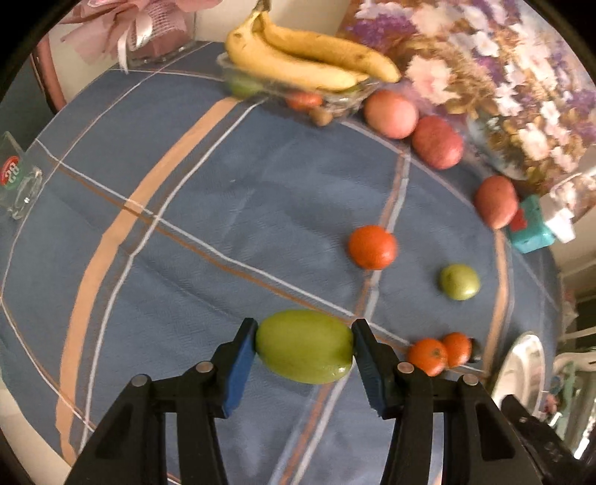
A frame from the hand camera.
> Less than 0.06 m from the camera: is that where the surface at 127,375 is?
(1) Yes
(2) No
(2) No
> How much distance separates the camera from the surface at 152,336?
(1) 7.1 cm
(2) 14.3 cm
(2) 14.3 cm
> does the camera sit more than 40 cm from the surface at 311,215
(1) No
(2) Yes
(1) No
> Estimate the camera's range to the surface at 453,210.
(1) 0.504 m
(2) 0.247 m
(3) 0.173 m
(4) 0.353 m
(2) 0.247 m
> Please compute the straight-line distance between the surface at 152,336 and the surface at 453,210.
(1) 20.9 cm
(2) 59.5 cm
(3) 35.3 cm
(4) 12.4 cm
(3) 35.3 cm
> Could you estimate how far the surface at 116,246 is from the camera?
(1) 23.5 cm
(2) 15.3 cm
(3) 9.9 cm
(2) 15.3 cm
